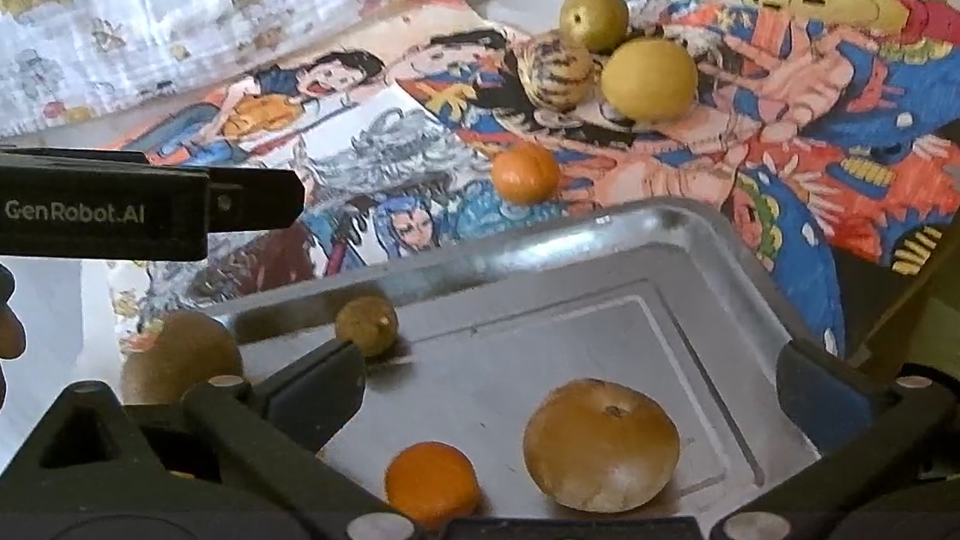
To slide the green-yellow fruit @ (650, 76) away from the centre of the photo, which side of it should I push, right or left? Answer: Left
Which way, left or right, should you tell someone standing in front of the camera and facing it to turn so the green-yellow fruit @ (650, 76) is straight ahead? Answer: Left
If the metal tray @ (650, 297) were shoved to the right across the picture, would it head toward the edge or the middle? Answer: The edge
Which of the larger tan fruit @ (603, 448) or the small orange @ (527, 169) would a wiper moving upward from the image's bottom border reach sooner? Answer: The larger tan fruit
If this were one lens of a stereo pair, which would show the larger disparity between left and right images: the larger tan fruit @ (603, 448) or the small orange @ (527, 169)? Answer: The larger tan fruit
